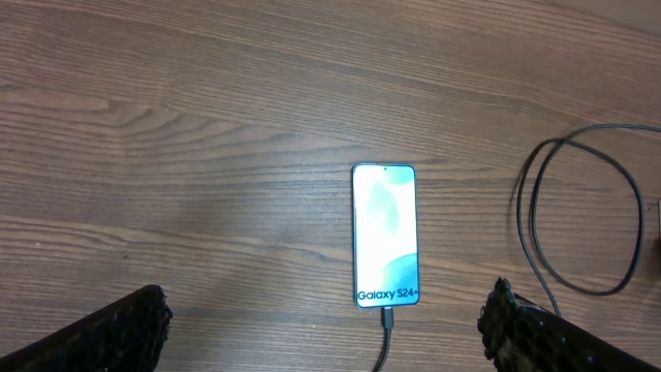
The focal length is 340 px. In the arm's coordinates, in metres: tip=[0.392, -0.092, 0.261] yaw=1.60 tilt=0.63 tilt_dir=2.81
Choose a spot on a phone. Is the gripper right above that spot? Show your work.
Phone: at (386, 270)
Going straight down, the gripper lands at: (267, 250)
Gap right in the picture ≈ 0.130 m
Gap up in the picture ≈ -0.021 m
Picture right, in the arm's axes = (cos(yaw), sin(yaw)) = (cos(1.60), sin(1.60)) = (-0.029, 1.000)
Picture up, in the arm's axes = (-sin(yaw), cos(yaw)) = (-1.000, -0.029)
Move = gap right · picture right + gap up · picture up = 0.130 · (-0.029, 1.000) + (-0.021) · (-1.000, -0.029) = (0.017, 0.131) m
Target = tip + move = (0.392, -0.092) + (0.017, 0.131) = (0.409, 0.039) m
Distance to move = √(0.017² + 0.131²) = 0.132 m
Lined up (within 0.02 m)? 0.132 ≥ 0.02, so no
